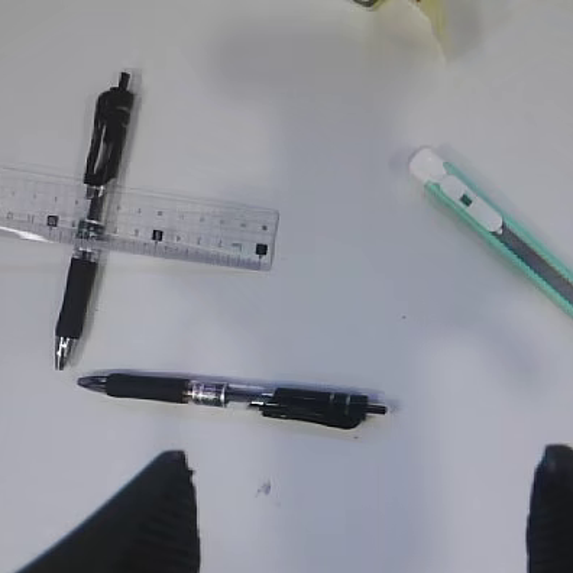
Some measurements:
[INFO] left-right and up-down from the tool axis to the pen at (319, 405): 1.5 centimeters left; 9.5 centimeters down
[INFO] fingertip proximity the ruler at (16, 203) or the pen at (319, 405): The pen
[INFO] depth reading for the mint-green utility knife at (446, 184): 31.8 centimeters
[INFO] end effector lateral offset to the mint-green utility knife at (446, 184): 4.4 centimeters right
